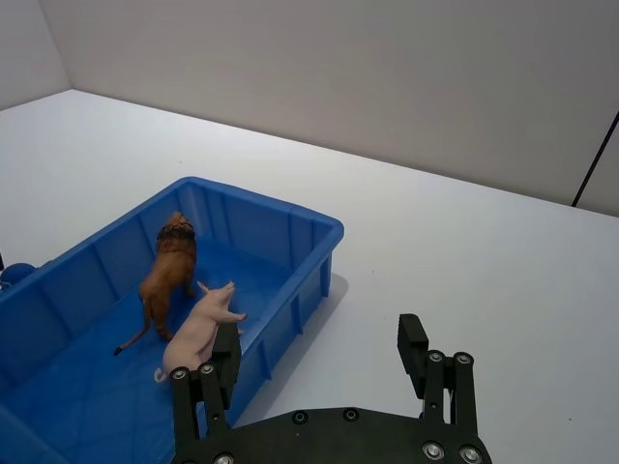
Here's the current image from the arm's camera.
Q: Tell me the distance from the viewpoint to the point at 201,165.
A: That's 52.9 cm.
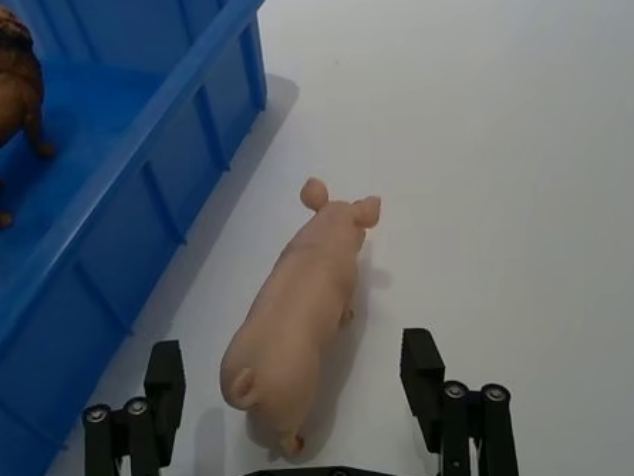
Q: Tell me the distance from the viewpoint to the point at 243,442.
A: That's 19.5 cm.
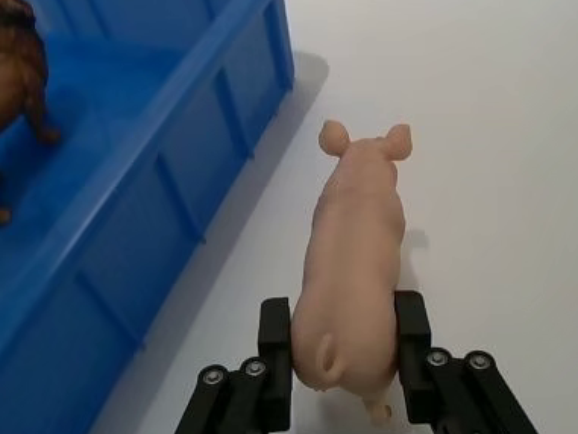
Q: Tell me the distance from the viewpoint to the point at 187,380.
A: That's 21.0 cm.
